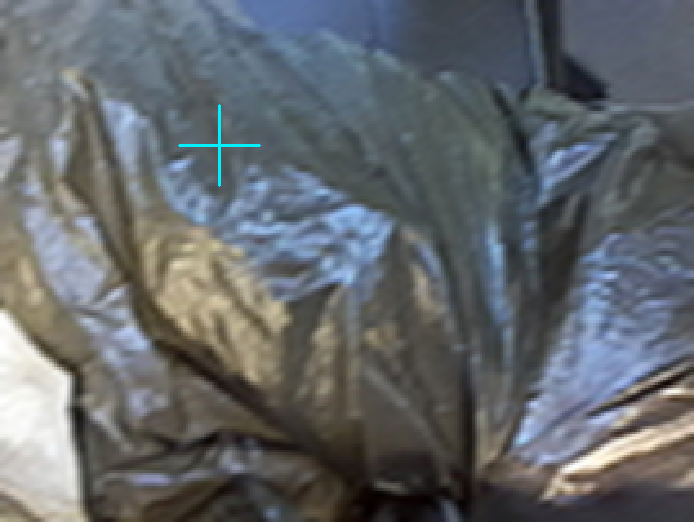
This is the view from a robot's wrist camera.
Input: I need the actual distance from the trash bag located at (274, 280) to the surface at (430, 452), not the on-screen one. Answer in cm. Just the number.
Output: 5
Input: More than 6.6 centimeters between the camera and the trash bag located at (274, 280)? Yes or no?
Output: Yes.
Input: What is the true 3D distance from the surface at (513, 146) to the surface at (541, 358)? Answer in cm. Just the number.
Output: 6
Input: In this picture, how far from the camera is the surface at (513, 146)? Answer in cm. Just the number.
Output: 14
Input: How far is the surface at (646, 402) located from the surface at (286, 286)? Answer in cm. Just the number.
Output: 8
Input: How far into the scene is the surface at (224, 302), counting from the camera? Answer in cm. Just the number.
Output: 12
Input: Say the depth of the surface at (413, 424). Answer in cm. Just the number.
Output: 11
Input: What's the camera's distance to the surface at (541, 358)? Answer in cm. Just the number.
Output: 11
